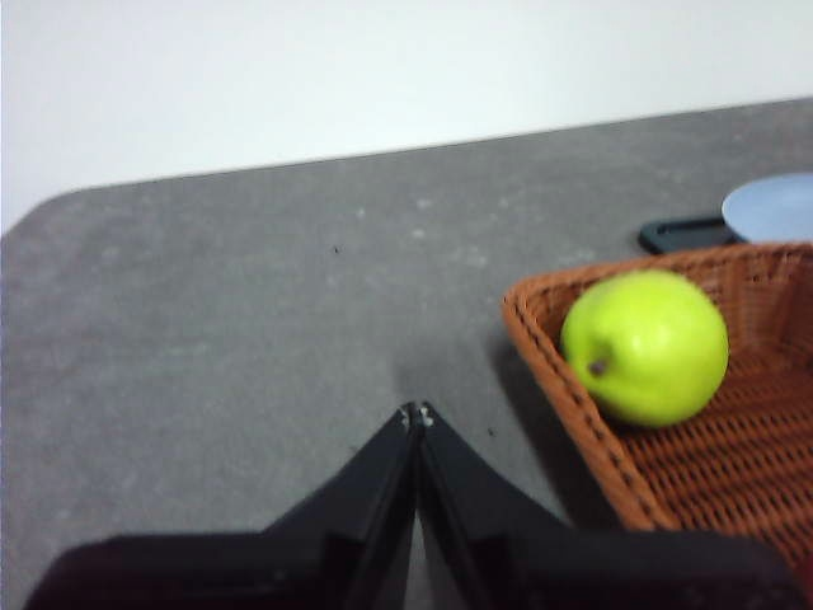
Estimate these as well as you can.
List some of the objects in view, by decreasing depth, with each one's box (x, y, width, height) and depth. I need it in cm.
1. light blue bowl: [722, 173, 91, 68]; 48.9 cm
2. black plastic object: [639, 216, 102, 37]; 48.8 cm
3. brown woven basket: [503, 244, 310, 322]; 26.4 cm
4. green apple: [561, 269, 168, 158]; 24.6 cm

